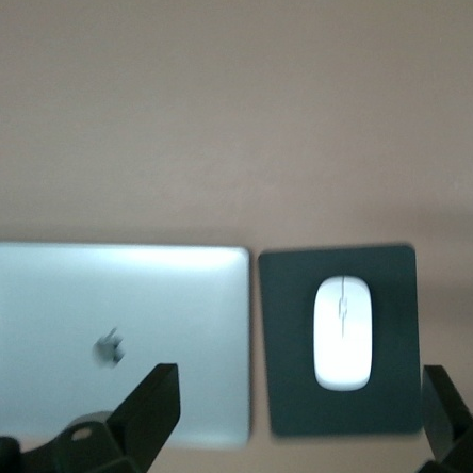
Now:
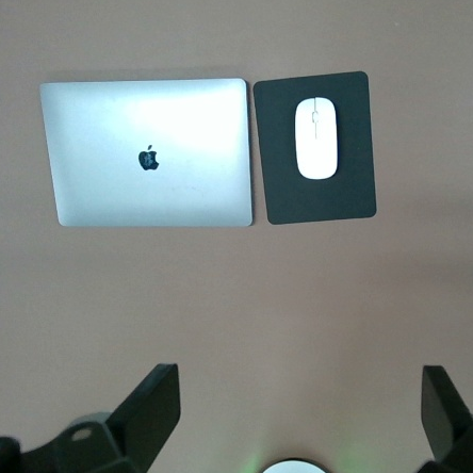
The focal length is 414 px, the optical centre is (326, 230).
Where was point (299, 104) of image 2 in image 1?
[322, 286]
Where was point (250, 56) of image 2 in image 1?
[257, 220]
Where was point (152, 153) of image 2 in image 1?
[116, 340]
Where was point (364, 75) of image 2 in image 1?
[411, 248]
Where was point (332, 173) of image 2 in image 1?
[364, 383]
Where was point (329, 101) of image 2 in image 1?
[362, 283]
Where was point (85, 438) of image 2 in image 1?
on the gripper
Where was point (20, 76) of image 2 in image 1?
out of view
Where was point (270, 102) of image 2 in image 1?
[280, 278]
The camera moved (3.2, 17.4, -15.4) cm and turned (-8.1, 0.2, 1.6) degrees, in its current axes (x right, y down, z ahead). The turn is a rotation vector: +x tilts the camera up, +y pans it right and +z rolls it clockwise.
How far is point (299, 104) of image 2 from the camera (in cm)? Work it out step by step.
Match in image 1: (322, 286)
Lens distortion: small
Corrected for the turn = (322, 286) rotated by (8.1, -0.2, -1.6) degrees = (321, 227)
Parallax in y = 227 - 104 = 123 px
Pixels from centre = 227 - 230 = -3 px
Depth = (focal length * move down - pixels from centre * move ahead) / parallax = (414 * 17.4 - (-3) * (-15.4)) / 123 = (7203.6 - 46.2) / 123 = 7157.4 / 123 = 58.2 cm
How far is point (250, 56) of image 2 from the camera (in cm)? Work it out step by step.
Match in image 1: (257, 220)
Lens distortion: small
Corrected for the turn = (257, 220) rotated by (8.1, -0.2, -1.6) degrees = (254, 163)
Parallax in y = 163 - 56 = 107 px
Pixels from centre = 163 - 230 = -67 px
Depth = (focal length * move down - pixels from centre * move ahead) / parallax = (414 * 17.4 - (-67) * (-15.4)) / 107 = (7203.6 - 1031.8) / 107 = 6171.8 / 107 = 57.7 cm
